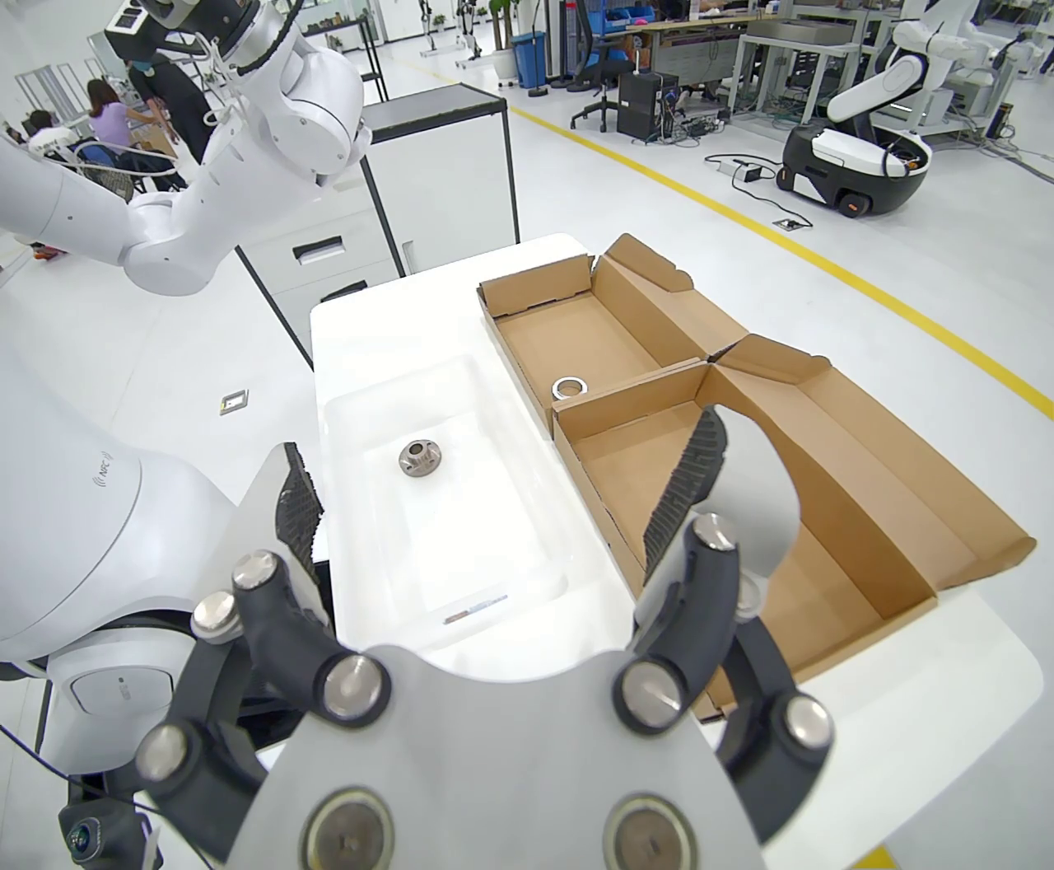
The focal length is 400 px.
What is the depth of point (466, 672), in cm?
36.4
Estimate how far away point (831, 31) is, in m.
2.434
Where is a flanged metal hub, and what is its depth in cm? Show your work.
Pixel: (420, 459)
Edges: (399, 465), (440, 451)
Apparent size = √((440 − 399)² + (465 − 451)²) = 43 px
True size ≈ 5.4 cm
Distance from the camera = focal length × true size / apparent size = 400 × 5.4 / 43 = 50.2 cm
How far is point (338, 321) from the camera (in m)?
0.768
